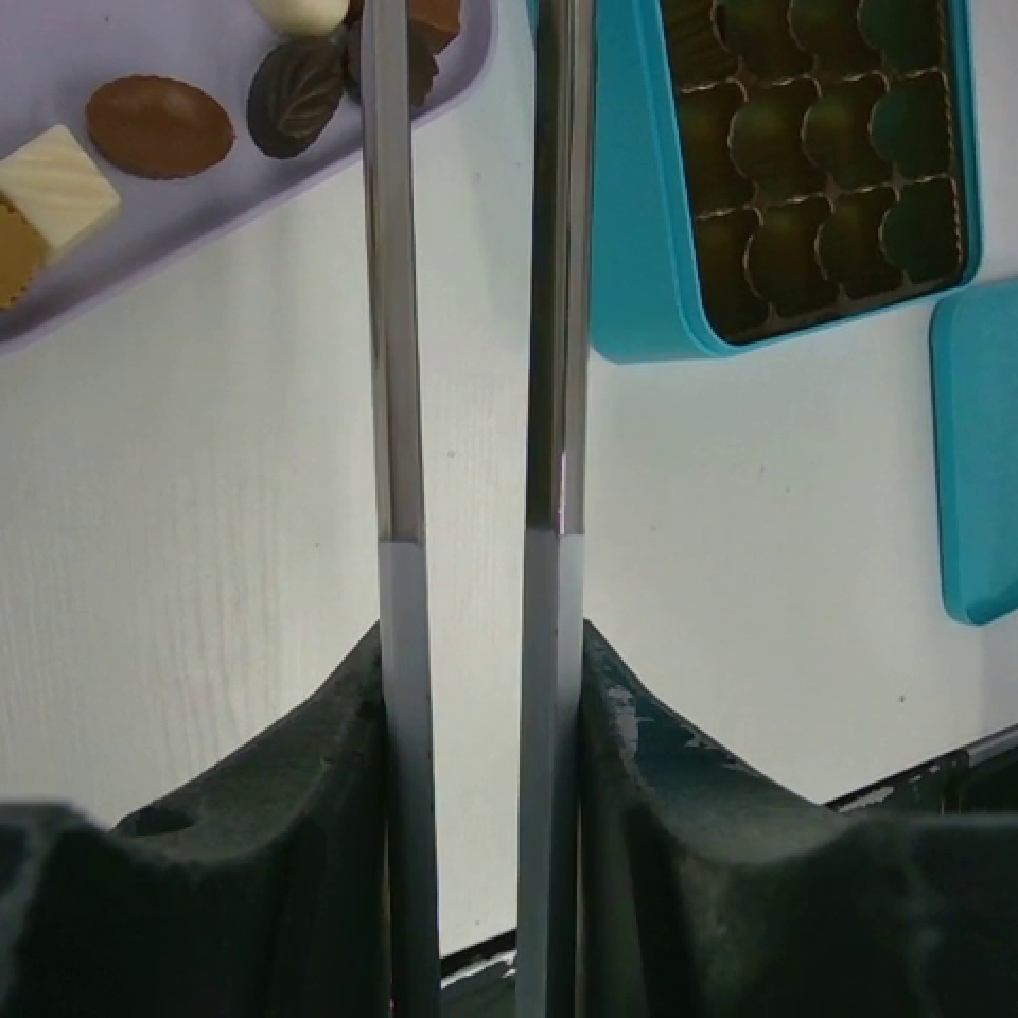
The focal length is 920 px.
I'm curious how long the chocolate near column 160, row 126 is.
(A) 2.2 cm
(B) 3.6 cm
(B) 3.6 cm
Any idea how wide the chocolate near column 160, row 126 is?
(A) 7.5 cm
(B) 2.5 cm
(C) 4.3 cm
(B) 2.5 cm
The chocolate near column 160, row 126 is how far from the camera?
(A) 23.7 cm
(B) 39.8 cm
(A) 23.7 cm
